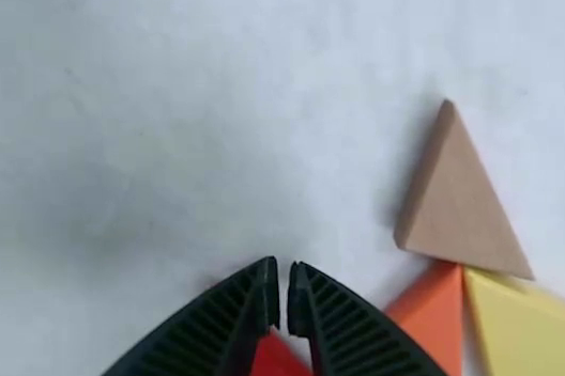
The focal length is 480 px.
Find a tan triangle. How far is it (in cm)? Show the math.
Location: (456, 199)
Edges: (394, 233), (494, 187)
Size in the image = √((494 - 394)² + (233 - 187)²) = 110 px
Real size ≈ 2.5 cm
Depth = focal length · real size / size in the image = 480 · 2.5 / 110 = 10.9 cm
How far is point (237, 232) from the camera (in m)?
0.12
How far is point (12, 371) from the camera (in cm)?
14.5
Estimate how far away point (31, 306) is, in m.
0.13
